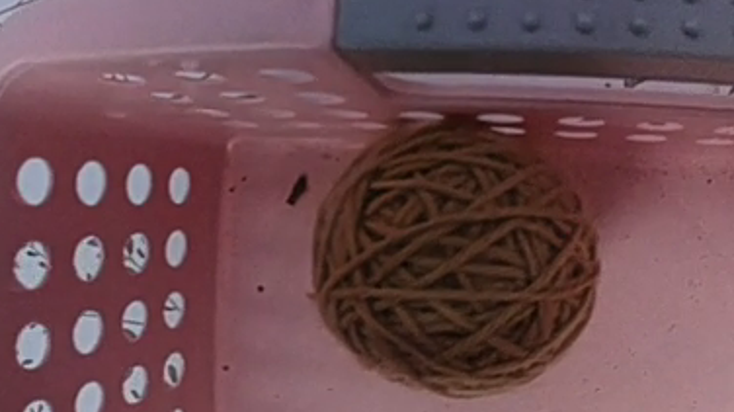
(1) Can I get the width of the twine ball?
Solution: 5.0 cm
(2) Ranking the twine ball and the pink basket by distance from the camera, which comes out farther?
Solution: the pink basket
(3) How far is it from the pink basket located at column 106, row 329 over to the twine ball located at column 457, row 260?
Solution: 7.4 cm
